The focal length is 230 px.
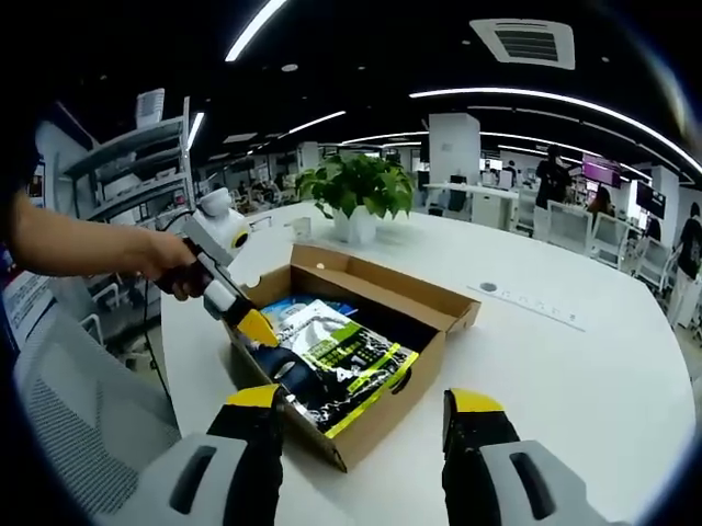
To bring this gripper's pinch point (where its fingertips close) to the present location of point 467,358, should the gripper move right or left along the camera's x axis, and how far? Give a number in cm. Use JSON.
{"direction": "right", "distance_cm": 14.0}

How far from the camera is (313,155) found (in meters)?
5.659

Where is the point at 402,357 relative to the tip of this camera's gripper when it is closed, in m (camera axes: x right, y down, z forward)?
(0.028, 0.018, 0.084)

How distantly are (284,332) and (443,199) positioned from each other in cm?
475.4

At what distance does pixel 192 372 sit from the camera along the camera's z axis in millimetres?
275

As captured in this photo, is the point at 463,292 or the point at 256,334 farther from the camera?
the point at 463,292

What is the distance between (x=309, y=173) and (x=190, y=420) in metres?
0.699

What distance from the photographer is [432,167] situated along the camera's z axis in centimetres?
492.5

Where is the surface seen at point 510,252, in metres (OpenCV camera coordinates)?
(0.490, -0.095, 0.646)

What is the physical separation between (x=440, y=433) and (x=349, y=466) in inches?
4.01

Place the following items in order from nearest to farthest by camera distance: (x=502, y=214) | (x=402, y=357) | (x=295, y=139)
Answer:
(x=402, y=357), (x=502, y=214), (x=295, y=139)

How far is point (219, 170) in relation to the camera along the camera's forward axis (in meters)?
4.929

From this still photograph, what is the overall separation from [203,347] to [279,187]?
18.708ft

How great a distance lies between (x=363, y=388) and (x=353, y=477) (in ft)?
0.320

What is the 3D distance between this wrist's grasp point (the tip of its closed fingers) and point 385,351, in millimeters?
96

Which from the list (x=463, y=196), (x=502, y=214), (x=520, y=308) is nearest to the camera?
(x=520, y=308)

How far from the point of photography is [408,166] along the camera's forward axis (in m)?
5.393

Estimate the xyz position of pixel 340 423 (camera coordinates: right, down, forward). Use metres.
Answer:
(-0.014, 0.098, 0.138)

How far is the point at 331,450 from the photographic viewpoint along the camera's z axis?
14.7 cm

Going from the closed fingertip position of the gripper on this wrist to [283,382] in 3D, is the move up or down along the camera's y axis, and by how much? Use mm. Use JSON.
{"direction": "down", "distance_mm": 40}

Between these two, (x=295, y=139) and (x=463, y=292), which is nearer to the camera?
(x=463, y=292)

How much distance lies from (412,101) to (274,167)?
13.213 feet

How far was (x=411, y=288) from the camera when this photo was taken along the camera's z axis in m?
0.412

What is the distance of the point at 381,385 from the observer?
0.184m

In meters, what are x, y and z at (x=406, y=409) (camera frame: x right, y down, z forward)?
(0.047, 0.133, 0.212)

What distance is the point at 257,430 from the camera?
0.065 metres

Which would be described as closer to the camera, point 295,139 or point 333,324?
point 333,324
